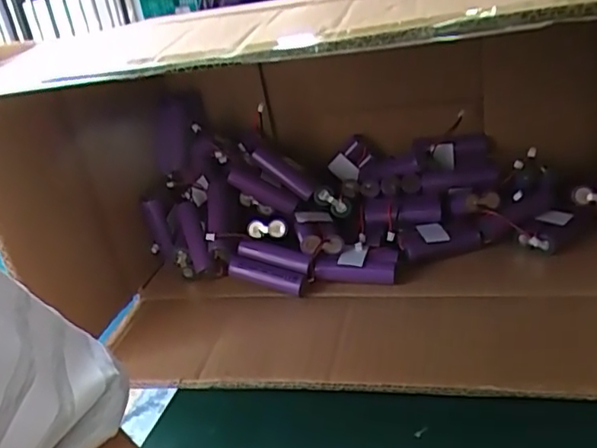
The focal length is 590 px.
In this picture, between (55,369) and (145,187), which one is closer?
(55,369)

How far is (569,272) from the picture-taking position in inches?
17.52

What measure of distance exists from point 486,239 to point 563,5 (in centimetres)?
25.5

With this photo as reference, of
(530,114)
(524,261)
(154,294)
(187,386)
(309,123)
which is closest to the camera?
(187,386)

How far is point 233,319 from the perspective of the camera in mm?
466

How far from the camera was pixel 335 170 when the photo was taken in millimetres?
569

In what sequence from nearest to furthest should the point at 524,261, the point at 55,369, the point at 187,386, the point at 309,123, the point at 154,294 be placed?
the point at 55,369, the point at 187,386, the point at 524,261, the point at 154,294, the point at 309,123

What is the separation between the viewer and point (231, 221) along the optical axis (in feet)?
1.72

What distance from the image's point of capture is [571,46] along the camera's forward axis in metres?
0.42

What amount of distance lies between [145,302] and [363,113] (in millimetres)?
273

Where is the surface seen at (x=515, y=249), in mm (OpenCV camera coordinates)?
(180, 21, 481)

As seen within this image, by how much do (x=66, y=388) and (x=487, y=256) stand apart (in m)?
0.34

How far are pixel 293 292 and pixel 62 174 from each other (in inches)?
8.01

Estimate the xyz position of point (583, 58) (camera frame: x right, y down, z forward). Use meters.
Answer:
(0.223, -0.129, 0.453)

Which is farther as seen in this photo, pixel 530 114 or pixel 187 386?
pixel 530 114

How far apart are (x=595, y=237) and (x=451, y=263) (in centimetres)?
11.9

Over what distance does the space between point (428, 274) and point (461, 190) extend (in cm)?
9.0

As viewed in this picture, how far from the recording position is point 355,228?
50.2 cm

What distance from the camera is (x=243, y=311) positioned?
1.561ft

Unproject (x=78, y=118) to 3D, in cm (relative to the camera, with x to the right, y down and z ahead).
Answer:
(-16.9, -8.1, 45.9)

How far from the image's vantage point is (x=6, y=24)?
8.413 feet

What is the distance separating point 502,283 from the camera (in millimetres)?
447
